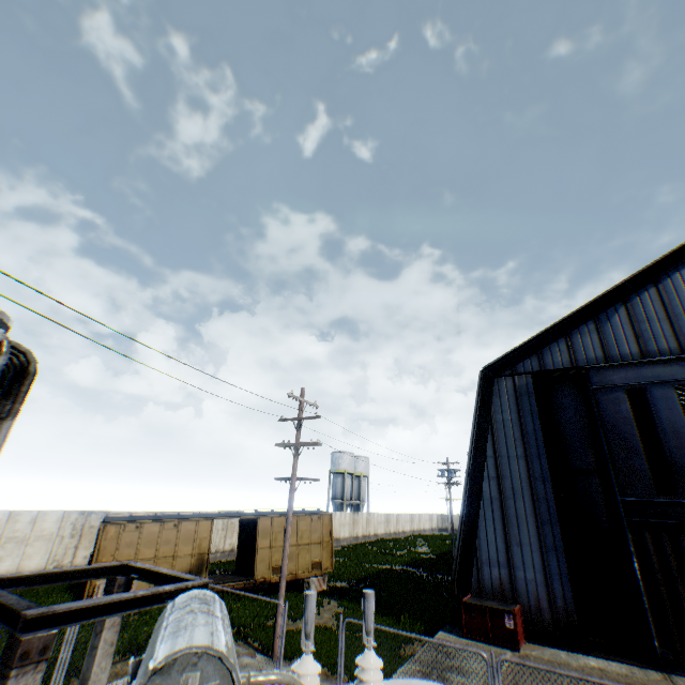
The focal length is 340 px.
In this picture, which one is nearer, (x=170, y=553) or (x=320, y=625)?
(x=320, y=625)

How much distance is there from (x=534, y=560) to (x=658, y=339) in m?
10.7

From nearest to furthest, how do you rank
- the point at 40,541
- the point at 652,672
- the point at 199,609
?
the point at 199,609 → the point at 652,672 → the point at 40,541

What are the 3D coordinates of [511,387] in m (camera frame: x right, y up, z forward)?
(8.33, -2.25, 16.92)

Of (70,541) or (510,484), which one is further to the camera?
(70,541)

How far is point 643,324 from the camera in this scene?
49.8 feet

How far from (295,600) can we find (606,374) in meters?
18.6

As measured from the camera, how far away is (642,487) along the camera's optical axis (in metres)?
13.1

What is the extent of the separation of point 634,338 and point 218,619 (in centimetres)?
1863

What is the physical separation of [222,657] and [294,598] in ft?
62.4

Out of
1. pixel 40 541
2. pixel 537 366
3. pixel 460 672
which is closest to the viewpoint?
pixel 460 672

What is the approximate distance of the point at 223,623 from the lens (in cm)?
329

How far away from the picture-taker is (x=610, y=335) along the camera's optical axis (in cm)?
1565

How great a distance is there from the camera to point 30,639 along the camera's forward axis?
3584 mm

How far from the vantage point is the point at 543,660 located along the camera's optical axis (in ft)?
37.0

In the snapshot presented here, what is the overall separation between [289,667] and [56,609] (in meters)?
10.4

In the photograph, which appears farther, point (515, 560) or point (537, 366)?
point (537, 366)

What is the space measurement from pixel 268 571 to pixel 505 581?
12.5 m

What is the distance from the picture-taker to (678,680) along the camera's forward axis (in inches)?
412

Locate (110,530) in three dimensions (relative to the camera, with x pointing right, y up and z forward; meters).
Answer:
(-11.04, -8.95, 16.31)

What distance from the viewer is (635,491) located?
13.1 metres

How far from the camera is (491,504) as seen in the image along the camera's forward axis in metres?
15.4

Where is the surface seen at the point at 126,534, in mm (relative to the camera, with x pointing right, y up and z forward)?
(-10439, -9299, 16578)
